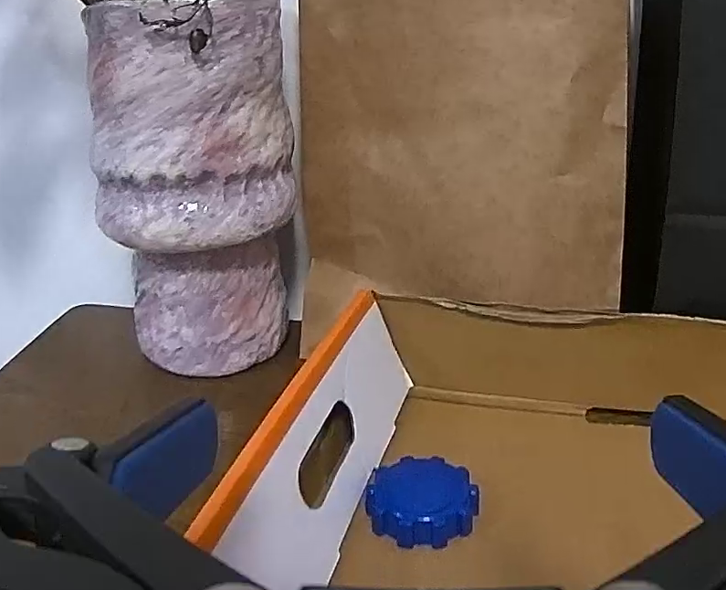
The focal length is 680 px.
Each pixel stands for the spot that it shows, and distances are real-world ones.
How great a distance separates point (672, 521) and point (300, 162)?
0.317 m

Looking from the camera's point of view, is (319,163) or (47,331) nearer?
(319,163)

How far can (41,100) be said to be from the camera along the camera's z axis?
0.517 metres

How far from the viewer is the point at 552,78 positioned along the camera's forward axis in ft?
1.223

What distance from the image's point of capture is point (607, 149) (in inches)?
15.05

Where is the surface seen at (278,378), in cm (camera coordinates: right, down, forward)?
(-5.7, 5.6, 44.9)

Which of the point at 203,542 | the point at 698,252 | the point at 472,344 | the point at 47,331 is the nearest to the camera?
the point at 203,542

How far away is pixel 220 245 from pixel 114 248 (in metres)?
0.202

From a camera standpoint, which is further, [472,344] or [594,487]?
[472,344]

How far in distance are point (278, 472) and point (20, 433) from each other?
214 millimetres

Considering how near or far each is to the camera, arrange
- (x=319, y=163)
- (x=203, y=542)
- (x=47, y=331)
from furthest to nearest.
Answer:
(x=47, y=331) > (x=319, y=163) > (x=203, y=542)

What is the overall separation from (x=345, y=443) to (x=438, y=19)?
24.8 cm

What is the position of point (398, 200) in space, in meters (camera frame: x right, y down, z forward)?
(0.022, -0.059, 0.423)

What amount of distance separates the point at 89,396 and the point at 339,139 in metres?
0.237

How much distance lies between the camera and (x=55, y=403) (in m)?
0.418

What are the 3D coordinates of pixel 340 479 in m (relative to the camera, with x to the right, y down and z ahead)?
(-0.012, 0.088, 0.317)

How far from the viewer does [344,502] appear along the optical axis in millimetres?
315

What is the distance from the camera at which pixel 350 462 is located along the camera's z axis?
331 mm

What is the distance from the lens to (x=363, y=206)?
1.430ft

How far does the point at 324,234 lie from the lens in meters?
0.459

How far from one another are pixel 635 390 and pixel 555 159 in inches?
5.75

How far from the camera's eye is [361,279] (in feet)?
1.492

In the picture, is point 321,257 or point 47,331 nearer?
point 321,257
